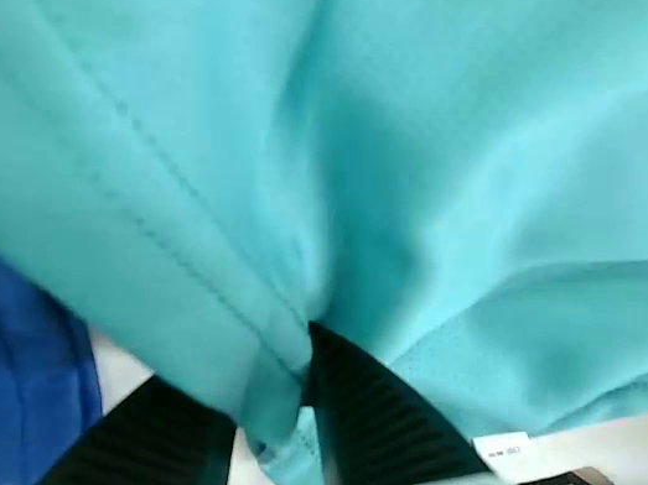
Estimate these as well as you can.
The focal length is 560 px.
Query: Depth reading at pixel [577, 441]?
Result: 0.192 meters.
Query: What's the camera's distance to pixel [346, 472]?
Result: 0.088 meters.
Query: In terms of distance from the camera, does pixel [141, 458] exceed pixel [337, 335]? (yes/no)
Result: No.
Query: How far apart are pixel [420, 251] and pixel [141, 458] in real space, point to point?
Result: 0.062 meters.
